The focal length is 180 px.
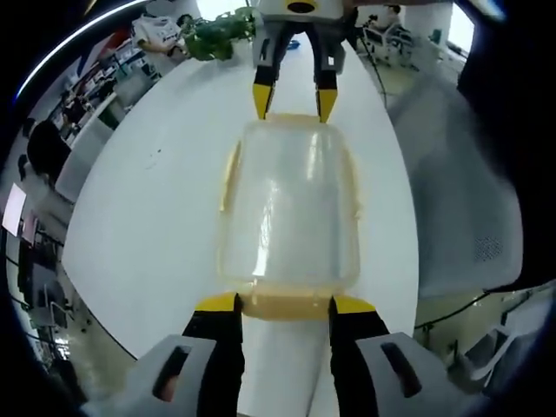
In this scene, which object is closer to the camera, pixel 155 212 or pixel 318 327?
pixel 318 327

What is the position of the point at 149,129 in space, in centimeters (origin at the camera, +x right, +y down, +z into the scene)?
(-47.1, -27.7, 47.6)

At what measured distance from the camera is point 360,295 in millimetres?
221

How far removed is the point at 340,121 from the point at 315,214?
10.22 inches

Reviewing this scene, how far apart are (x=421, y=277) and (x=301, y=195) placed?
23.8 centimetres

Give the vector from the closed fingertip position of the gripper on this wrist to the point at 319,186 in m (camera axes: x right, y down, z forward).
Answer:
(0.047, -0.079, 0.104)

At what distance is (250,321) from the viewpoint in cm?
22.0

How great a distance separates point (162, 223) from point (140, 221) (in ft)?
0.266

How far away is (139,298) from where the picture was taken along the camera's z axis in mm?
244

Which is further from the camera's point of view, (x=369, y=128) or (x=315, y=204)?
(x=369, y=128)

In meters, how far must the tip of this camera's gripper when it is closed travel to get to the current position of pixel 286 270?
0.086

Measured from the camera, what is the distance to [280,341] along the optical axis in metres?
0.205

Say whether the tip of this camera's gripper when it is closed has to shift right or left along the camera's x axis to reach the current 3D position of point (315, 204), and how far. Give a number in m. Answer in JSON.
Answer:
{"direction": "right", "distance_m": 0.042}

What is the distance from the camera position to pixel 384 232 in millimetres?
254

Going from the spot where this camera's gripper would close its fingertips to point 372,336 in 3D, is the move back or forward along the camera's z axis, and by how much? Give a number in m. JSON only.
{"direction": "back", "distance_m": 0.068}

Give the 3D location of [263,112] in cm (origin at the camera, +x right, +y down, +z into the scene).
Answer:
(-2.3, -10.9, 18.8)

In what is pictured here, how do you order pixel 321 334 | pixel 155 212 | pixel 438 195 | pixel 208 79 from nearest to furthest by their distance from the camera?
pixel 321 334, pixel 438 195, pixel 155 212, pixel 208 79

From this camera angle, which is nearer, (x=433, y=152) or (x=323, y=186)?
(x=323, y=186)

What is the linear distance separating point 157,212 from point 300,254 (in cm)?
30.4

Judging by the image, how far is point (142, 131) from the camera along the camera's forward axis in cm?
48.9

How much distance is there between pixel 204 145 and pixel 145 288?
33.3cm

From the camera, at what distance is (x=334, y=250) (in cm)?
21.4

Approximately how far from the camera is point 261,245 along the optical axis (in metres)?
0.218

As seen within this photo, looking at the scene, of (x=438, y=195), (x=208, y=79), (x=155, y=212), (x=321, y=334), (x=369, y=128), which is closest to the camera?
(x=321, y=334)

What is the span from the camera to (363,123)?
1.163ft

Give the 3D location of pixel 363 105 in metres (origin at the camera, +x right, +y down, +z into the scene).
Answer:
(0.203, -0.262, 0.384)

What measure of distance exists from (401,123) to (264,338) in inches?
20.92
